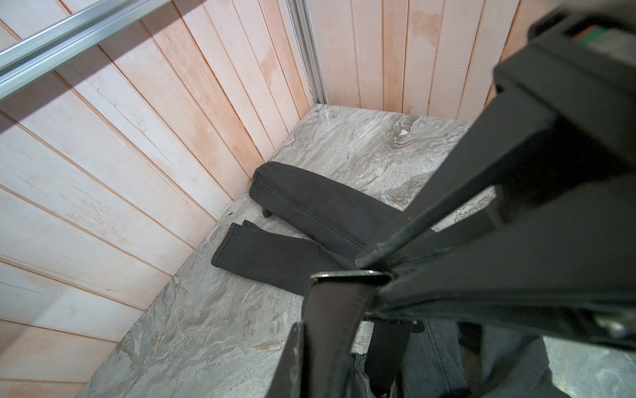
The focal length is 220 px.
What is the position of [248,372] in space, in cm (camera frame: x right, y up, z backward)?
(-9.9, -24.8, -34.8)

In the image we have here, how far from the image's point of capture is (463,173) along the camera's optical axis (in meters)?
0.07

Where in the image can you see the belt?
(330, 309)

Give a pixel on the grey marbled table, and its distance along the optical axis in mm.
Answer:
[206, 327], 405 mm

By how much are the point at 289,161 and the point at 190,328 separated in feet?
1.33

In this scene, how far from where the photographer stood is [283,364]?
7.0cm

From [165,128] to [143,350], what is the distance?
38.7cm

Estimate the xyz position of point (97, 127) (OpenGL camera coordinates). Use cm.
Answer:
(-32.2, 10.8, -33.4)

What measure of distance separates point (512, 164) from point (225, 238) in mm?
486

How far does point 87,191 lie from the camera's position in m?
0.34

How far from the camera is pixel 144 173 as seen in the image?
396mm

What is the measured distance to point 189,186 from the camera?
1.534 ft

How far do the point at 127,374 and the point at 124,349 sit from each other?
0.05m

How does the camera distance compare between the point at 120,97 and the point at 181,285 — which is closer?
the point at 120,97

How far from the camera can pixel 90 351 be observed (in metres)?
0.40

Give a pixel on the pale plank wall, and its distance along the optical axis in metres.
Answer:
(103,172), 0.351 metres

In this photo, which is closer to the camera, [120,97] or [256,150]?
[120,97]

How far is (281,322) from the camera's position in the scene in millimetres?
376

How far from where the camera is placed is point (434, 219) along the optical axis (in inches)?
3.00

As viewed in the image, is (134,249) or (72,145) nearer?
(72,145)

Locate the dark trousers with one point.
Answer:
[309,213]
